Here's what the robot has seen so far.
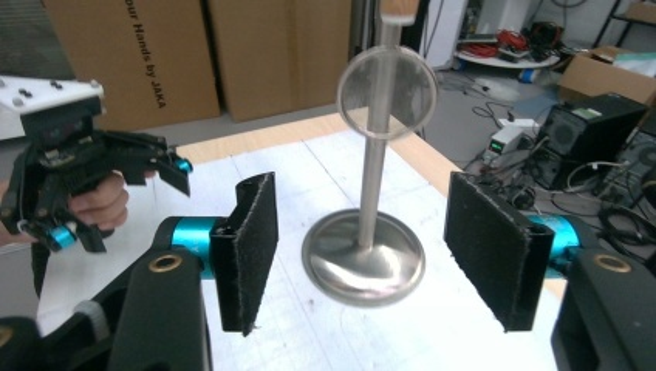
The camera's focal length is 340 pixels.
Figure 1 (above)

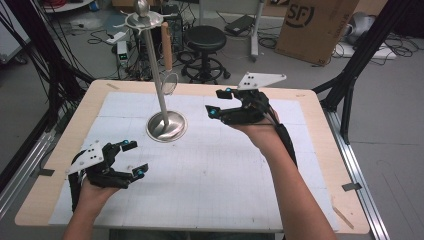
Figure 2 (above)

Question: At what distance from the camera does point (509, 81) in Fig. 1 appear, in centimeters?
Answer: 255.5 cm

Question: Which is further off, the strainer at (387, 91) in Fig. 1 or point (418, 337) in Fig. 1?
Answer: point (418, 337) in Fig. 1

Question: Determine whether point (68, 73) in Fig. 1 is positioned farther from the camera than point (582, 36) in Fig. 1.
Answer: no

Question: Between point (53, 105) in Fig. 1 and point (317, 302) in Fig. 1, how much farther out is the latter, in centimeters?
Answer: 9.0 cm

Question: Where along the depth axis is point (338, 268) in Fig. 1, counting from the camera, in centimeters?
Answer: 38.4 cm

